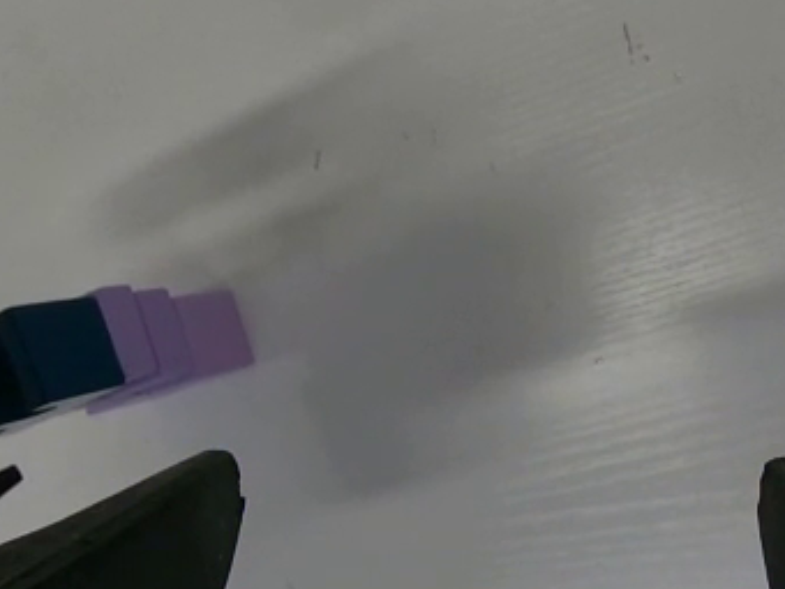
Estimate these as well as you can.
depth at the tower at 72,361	271 millimeters.
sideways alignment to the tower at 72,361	Left by 133 millimeters.
